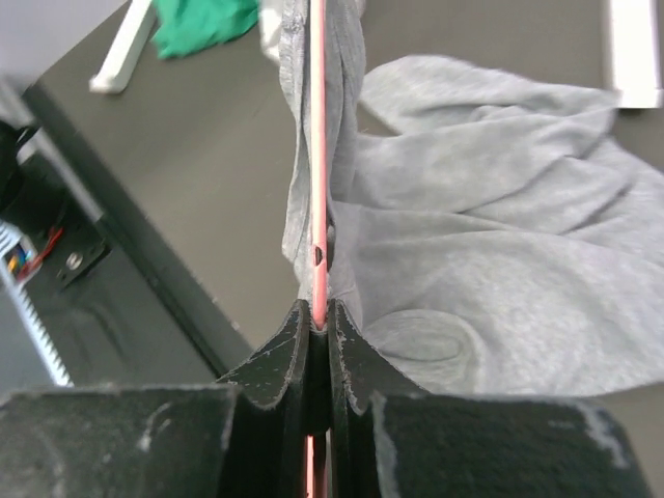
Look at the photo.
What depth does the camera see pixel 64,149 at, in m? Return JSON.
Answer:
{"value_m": 0.514}
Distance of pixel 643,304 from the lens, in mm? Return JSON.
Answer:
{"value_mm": 273}
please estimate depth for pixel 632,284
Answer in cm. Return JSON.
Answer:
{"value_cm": 27.8}
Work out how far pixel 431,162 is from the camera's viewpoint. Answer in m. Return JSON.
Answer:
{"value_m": 0.354}
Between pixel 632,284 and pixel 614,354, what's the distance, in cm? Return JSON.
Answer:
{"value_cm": 4.9}
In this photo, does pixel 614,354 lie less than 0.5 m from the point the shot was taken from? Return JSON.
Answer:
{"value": true}
